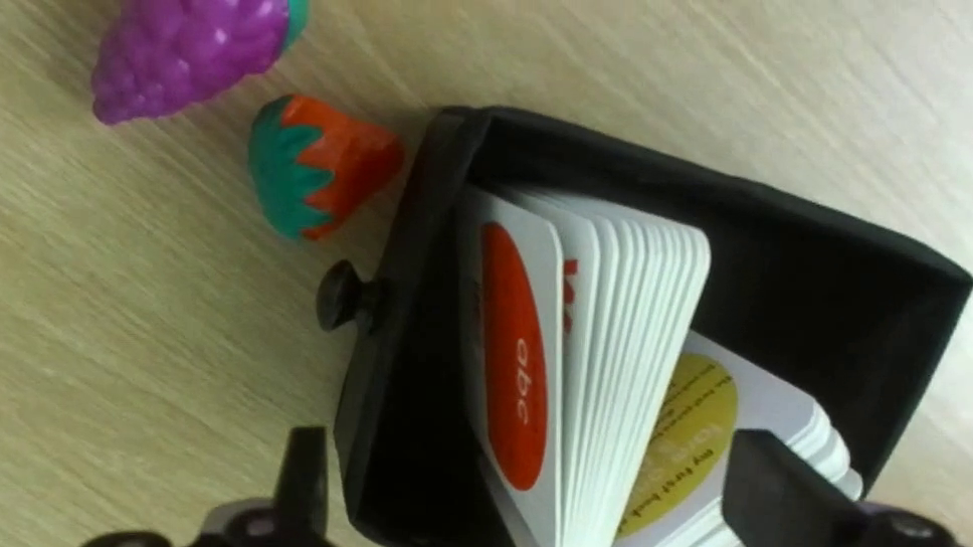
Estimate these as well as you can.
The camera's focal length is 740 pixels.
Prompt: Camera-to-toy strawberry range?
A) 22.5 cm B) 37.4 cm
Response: A)

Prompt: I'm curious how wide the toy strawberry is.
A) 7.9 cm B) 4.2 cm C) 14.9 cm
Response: B)

